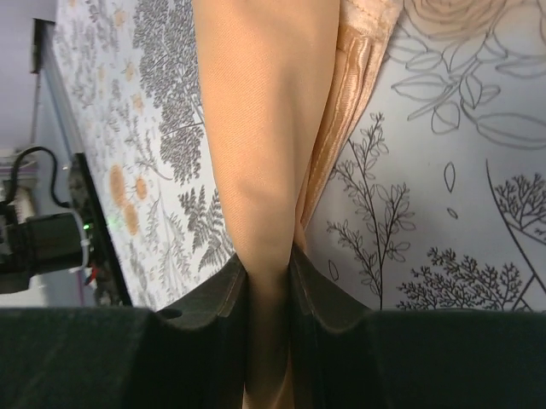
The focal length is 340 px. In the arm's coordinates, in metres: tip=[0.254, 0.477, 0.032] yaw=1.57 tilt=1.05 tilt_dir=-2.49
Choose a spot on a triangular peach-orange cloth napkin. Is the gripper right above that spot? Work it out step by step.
Triangular peach-orange cloth napkin: pixel (288, 67)
Where the gripper would land: (289, 247)
Error right in the picture ≈ 0.029 m
Error up in the picture ≈ 0.068 m
Picture right, in the arm's axes = (cos(yaw), sin(yaw)) = (cos(1.57), sin(1.57)) = (0.001, 1.000)
Picture up, in the arm's axes = (-sin(yaw), cos(yaw)) = (-1.000, 0.001)
Move = error right * picture right + error up * picture up = 0.029 * (0.001, 1.000) + 0.068 * (-1.000, 0.001) = (-0.068, 0.029) m
Target = tip + move = (0.254, 0.477) + (-0.068, 0.029) = (0.186, 0.506) m
Distance to move = sqrt((-0.068)^2 + 0.029^2) = 0.074 m
Lined up (within 0.02 m)? 0.074 >= 0.02, so no
